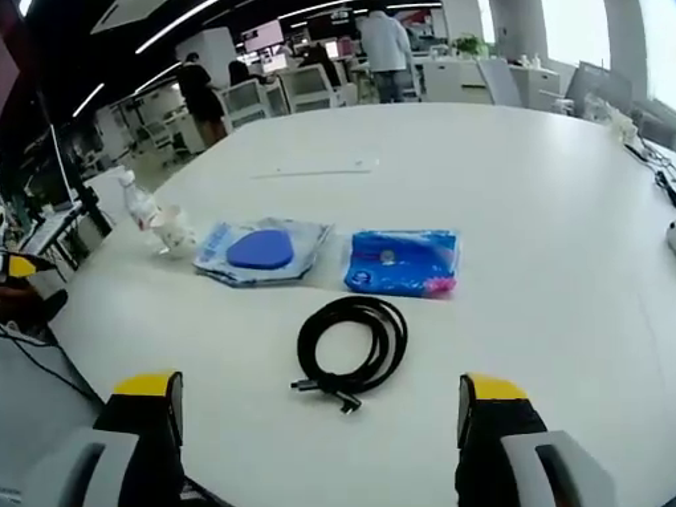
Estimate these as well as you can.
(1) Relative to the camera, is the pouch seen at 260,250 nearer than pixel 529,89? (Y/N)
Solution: Y
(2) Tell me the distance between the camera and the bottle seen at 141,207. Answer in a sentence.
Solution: The range from the camera to the bottle seen at 141,207 is 40.8 cm.
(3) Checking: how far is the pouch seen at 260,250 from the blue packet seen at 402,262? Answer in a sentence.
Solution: Measured point to point, the pouch seen at 260,250 and the blue packet seen at 402,262 are 20.1 cm apart.
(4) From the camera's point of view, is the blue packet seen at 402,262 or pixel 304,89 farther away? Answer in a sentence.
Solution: Between pixel 304,89 and the blue packet seen at 402,262, the object deeper in the scene is pixel 304,89.
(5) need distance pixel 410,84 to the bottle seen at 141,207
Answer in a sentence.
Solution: The 3D distance between pixel 410,84 and the bottle seen at 141,207 comes to 281.8 cm.
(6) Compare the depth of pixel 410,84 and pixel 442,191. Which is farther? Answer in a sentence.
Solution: Of pixel 410,84 and pixel 442,191, the one with the larger depth is pixel 410,84.
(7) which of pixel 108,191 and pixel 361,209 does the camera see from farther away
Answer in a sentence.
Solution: Comparing how far pixel 108,191 and pixel 361,209 are from the camera, the farther is pixel 108,191.
